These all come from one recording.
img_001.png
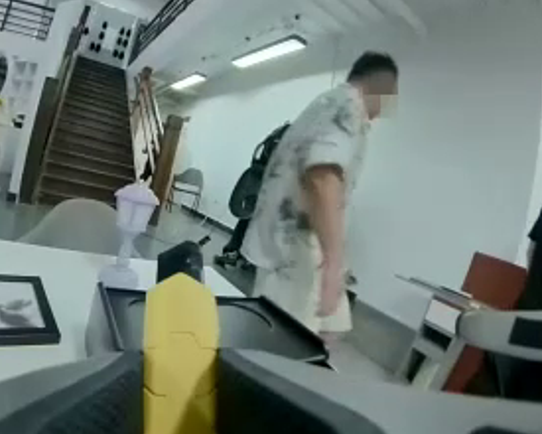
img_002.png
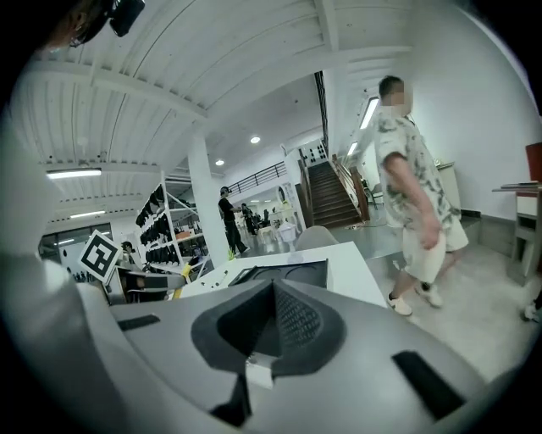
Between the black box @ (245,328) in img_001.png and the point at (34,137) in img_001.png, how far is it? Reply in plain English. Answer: Roughly 9.9 feet.
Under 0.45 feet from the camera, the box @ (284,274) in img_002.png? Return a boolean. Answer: False
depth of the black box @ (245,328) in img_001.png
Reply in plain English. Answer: About 1.1 feet from the camera.
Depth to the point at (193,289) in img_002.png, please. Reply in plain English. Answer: Roughly 1.6 feet.
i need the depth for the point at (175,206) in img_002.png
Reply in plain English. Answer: It's about 5.8 feet away.
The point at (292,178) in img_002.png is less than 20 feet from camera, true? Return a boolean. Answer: True
